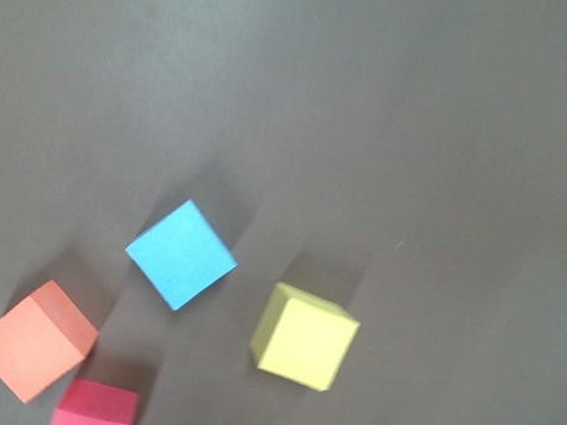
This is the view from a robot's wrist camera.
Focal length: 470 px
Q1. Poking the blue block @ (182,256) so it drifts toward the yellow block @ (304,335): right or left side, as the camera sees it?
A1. Left

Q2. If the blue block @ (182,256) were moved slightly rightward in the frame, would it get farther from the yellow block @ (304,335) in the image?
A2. No

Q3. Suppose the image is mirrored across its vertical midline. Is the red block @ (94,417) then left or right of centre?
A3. Right

